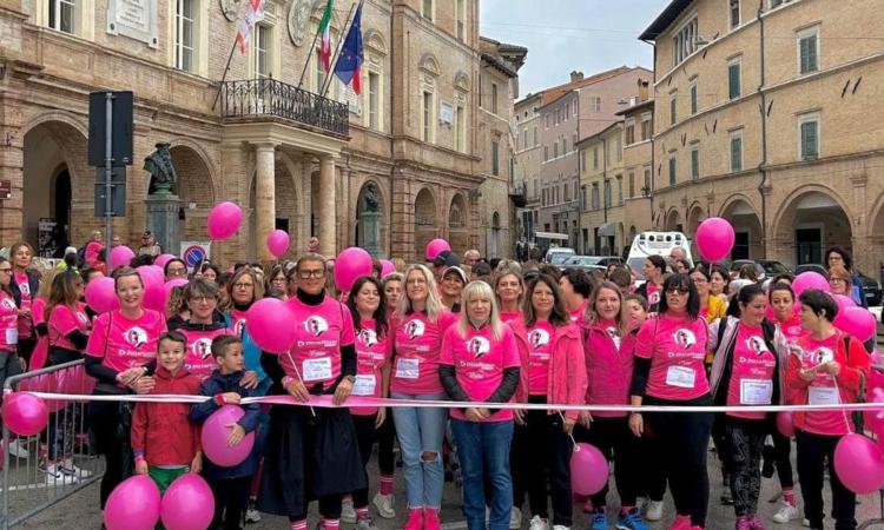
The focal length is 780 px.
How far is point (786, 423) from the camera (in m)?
5.602
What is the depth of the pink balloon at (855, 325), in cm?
612.1
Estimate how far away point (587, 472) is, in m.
5.582
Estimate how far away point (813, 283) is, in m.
7.625
